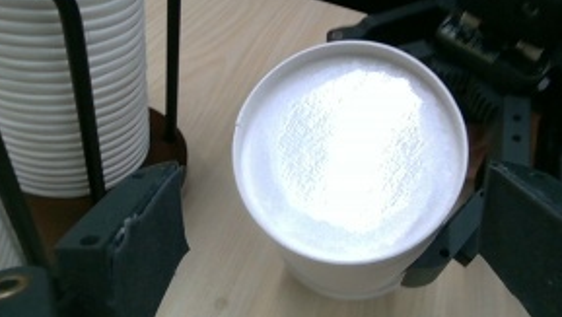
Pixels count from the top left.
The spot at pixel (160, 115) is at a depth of 26.3 centimetres.
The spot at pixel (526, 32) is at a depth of 16.2 centimetres.
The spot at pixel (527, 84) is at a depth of 16.2 centimetres.
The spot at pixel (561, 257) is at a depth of 6.5 centimetres.
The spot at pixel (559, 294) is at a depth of 6.6 centimetres.
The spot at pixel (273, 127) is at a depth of 10.3 centimetres.
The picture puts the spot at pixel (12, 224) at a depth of 14.9 centimetres.
